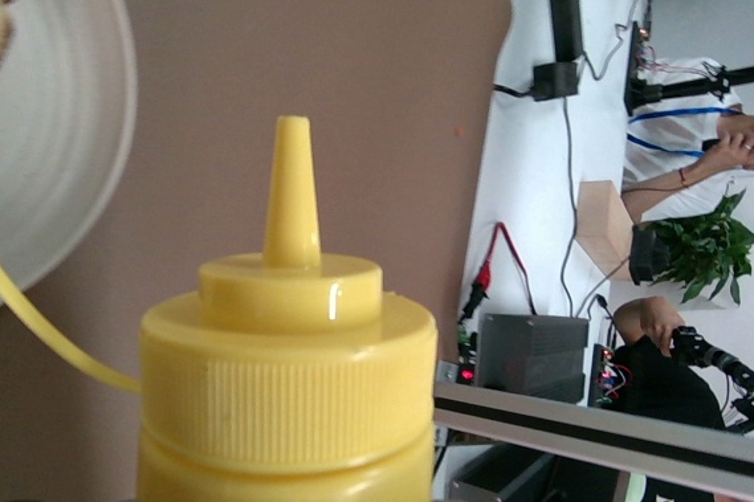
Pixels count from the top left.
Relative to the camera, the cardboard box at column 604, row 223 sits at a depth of 826 mm.
